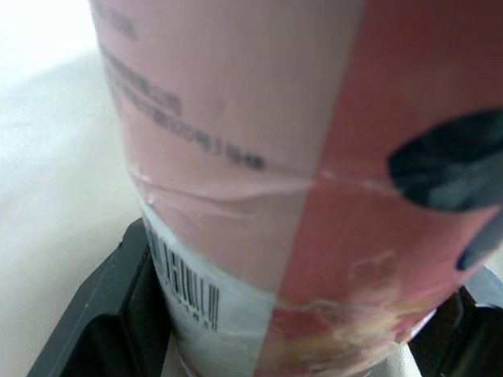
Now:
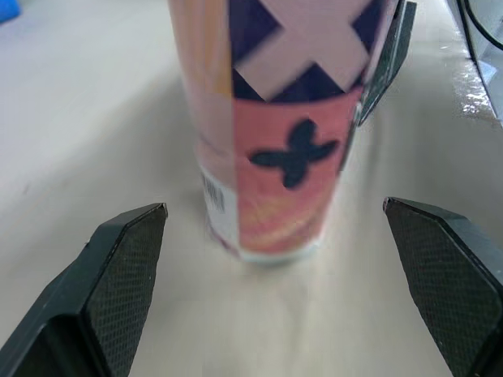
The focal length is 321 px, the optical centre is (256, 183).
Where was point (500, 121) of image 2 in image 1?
out of view
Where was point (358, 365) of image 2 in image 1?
out of view
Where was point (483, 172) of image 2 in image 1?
out of view
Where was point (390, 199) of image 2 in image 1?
on the gripper
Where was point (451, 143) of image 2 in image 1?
out of view
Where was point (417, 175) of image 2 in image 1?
out of view
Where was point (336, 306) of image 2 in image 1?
out of view
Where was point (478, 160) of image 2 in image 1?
out of view
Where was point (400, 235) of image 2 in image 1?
on the gripper
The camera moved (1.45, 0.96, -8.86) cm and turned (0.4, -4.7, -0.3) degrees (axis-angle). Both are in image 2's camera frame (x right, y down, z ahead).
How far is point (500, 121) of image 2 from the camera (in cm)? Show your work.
Same point in image 1: out of view, so can't triangulate
Estimated depth ≈ 23.2 cm
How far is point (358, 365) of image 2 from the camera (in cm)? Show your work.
Same point in image 1: out of view, so can't triangulate
Estimated depth ≈ 11.5 cm
